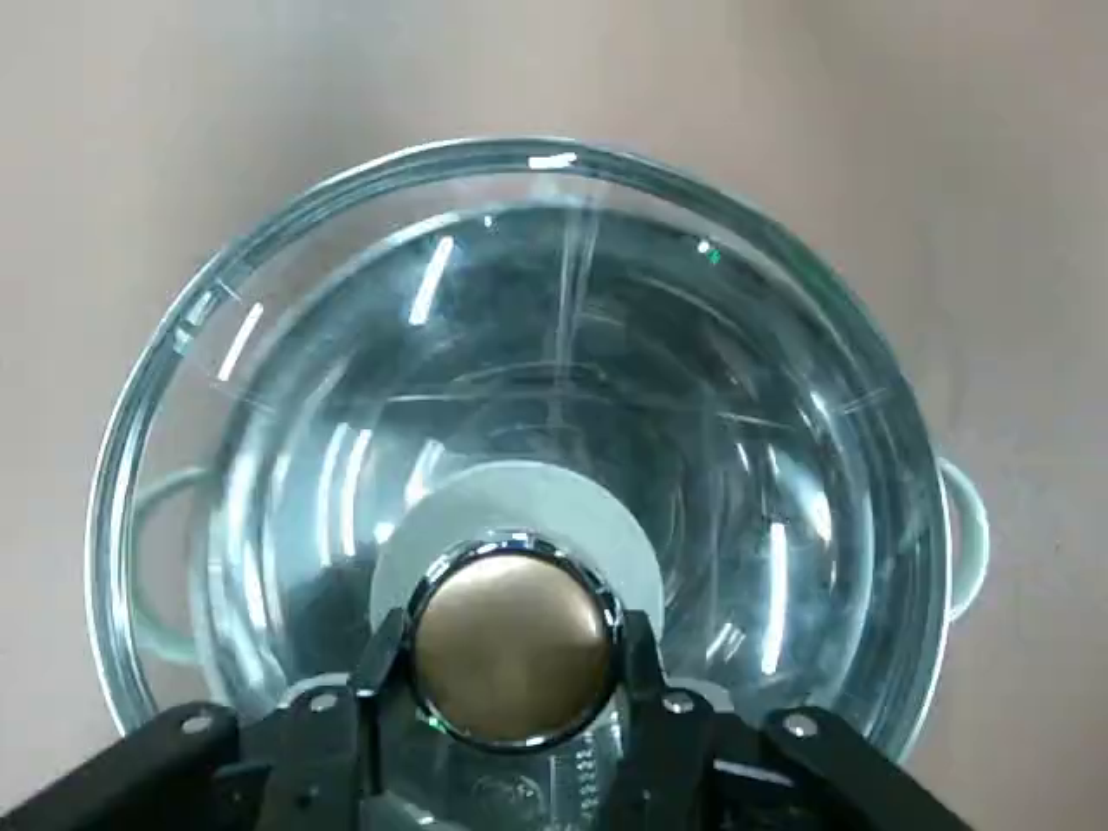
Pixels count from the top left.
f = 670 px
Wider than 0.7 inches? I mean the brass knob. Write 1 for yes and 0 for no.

1

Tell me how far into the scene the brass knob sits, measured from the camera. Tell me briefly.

About 5 inches.

